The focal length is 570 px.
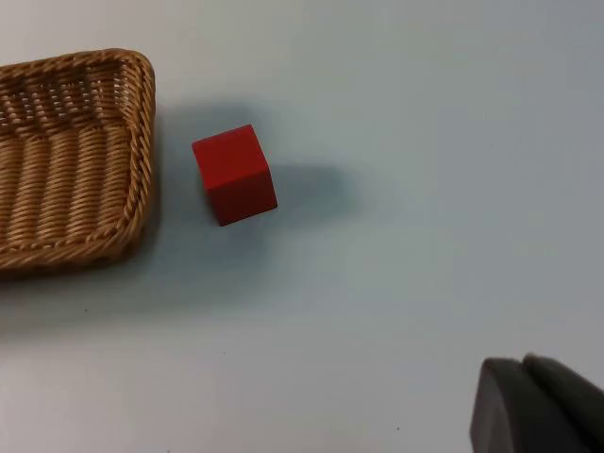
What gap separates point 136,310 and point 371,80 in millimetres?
285

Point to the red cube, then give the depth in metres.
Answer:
[234,174], 0.418 metres

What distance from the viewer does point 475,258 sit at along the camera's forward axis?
413mm

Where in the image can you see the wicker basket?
(76,156)

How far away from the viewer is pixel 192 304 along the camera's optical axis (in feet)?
1.38

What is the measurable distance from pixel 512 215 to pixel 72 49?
1.490 feet

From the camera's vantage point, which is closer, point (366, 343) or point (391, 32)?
point (366, 343)

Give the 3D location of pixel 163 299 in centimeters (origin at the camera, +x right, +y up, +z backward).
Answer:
(-10.1, -4.2, -42.5)

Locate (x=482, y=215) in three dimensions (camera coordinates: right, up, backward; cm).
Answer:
(13.6, 2.0, -43.1)

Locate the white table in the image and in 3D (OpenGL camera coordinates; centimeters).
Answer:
(425,142), at (10.2, 8.3, -47.5)

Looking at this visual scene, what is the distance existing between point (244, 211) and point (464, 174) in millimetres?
175

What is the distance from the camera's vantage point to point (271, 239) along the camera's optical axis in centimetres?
44.2

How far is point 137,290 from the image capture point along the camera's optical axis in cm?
43.1

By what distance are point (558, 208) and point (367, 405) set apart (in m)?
0.20

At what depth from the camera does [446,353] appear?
37.8 cm

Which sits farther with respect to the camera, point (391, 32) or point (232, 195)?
point (391, 32)

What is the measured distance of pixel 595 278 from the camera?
395 millimetres

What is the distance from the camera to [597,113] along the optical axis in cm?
47.1

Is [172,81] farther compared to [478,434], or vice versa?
[172,81]

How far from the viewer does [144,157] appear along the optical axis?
44.6 cm
